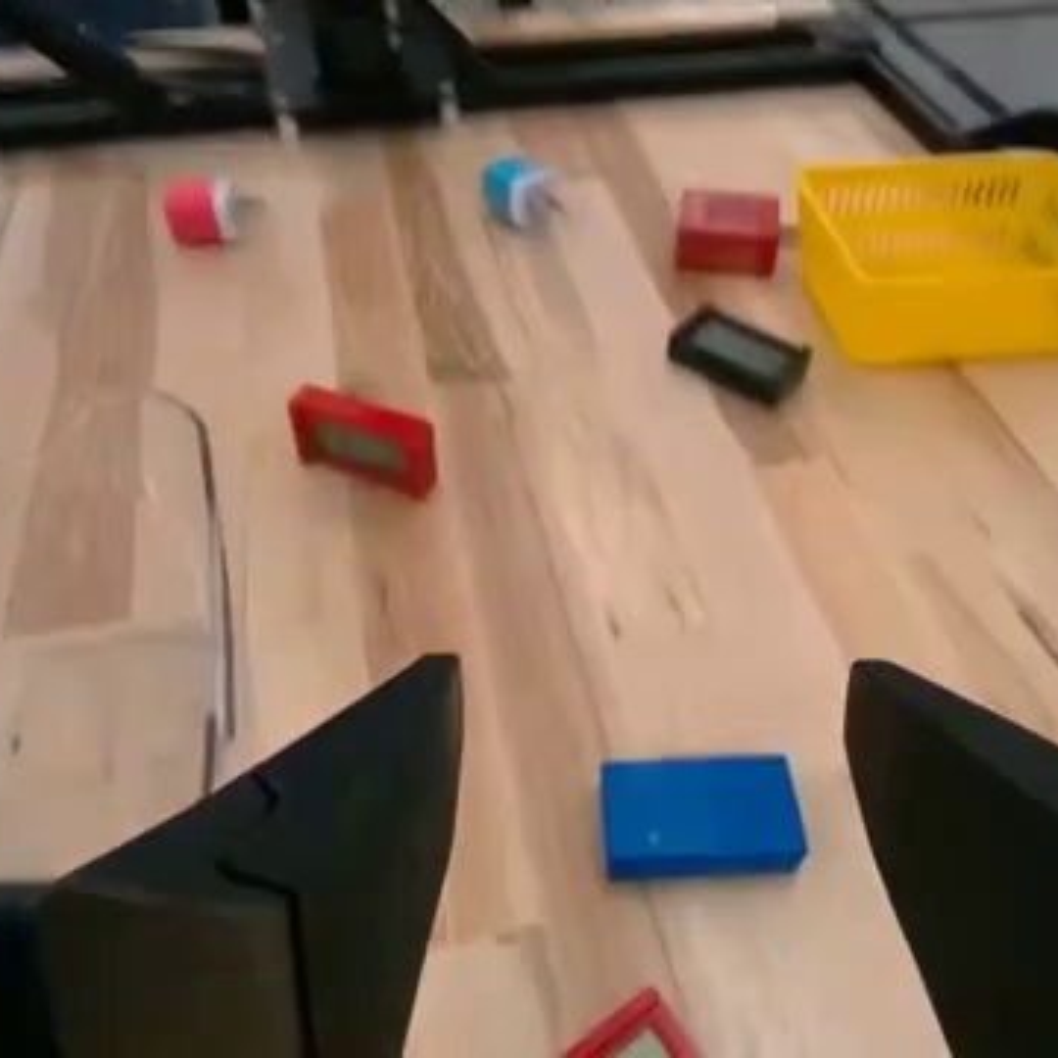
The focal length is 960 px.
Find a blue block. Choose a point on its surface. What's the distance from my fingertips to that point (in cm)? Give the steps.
Where the fingertips would meet: at (658, 696), depth: about 10.9 cm
Blue block: at (700, 815), depth: about 30.1 cm
Forward = object depth - fingertip depth = 30.1 - 10.9 = 19.2 cm
Right of the fingertips: about 3.2 cm
Down from the fingertips: about 7.0 cm
Total distance = sqrt(forward^2 + right^2 + down^2) = sqrt(19.2^2 + 3.2^2 + 7.0^2) = 20.7 cm
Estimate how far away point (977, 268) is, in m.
0.539
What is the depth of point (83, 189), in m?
0.583
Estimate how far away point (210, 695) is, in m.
0.344
